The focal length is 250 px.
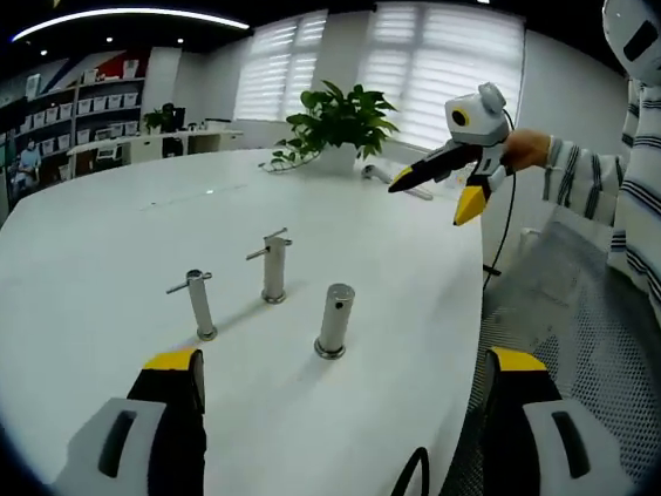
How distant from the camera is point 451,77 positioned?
1.811m

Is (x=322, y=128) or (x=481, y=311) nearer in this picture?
(x=481, y=311)

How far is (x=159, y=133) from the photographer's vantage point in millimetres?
2431

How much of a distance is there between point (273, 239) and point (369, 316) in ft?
0.411

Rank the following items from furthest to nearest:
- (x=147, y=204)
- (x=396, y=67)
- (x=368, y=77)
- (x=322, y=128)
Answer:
1. (x=368, y=77)
2. (x=396, y=67)
3. (x=322, y=128)
4. (x=147, y=204)

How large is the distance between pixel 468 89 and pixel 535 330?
2.506 meters

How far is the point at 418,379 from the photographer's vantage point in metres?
0.183

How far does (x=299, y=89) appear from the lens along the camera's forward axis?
285.9 centimetres

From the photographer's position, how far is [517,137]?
0.232 metres

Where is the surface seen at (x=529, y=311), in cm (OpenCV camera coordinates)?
(23.8, 7.8, 22.2)

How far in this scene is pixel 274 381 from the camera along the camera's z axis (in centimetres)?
16.6

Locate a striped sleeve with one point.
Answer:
(581, 179)

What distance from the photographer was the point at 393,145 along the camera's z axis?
236.6 cm

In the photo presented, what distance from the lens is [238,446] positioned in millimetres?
113

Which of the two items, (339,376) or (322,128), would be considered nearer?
(339,376)

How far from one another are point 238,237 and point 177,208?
18.2 cm

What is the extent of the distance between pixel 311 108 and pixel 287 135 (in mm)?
2512

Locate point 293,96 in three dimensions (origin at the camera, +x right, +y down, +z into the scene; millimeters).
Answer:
(-528, -2075, 2944)
